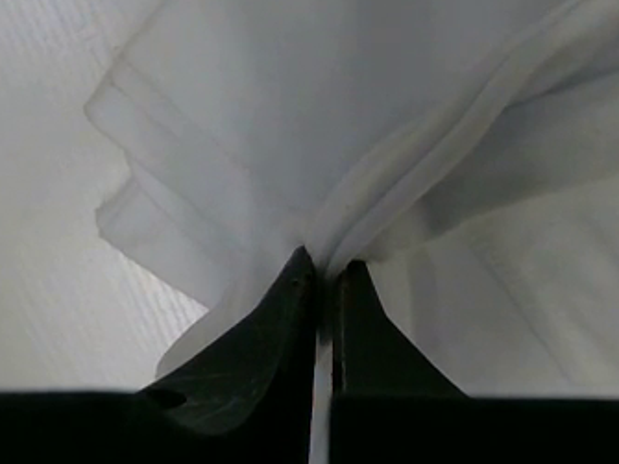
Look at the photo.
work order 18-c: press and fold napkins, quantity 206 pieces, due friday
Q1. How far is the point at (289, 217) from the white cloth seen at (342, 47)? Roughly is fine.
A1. 0.06 m.

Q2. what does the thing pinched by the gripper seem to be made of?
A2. it seems to be made of a thin, soft fabric.

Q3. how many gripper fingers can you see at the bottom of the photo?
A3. there are two gripper fingers.

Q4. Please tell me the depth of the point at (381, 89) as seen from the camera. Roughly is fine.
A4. 0.21 m.

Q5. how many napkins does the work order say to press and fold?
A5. it says to press and fold 206 pieces.

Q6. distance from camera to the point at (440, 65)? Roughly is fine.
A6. 0.20 m.

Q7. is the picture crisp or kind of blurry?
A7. it's kind of blurry, with soft detail throughout.

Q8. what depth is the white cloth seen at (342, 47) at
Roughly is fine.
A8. 0.20 m.

